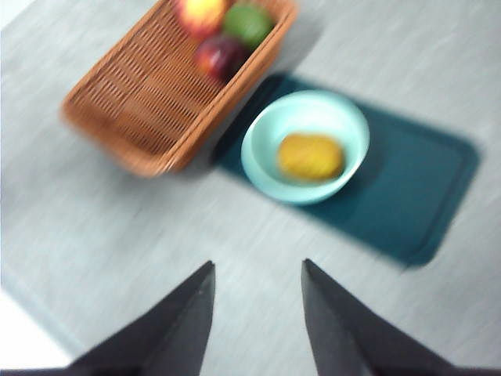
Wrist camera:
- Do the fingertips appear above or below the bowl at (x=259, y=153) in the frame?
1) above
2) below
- 2)
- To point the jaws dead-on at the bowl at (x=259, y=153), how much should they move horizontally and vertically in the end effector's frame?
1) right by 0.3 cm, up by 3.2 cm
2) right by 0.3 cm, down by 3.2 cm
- 2)
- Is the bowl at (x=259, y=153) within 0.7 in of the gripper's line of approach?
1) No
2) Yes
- 1)
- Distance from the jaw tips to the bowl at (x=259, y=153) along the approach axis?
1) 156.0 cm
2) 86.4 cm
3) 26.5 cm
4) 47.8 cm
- 3)
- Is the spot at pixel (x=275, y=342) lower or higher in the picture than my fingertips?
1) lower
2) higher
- 1)
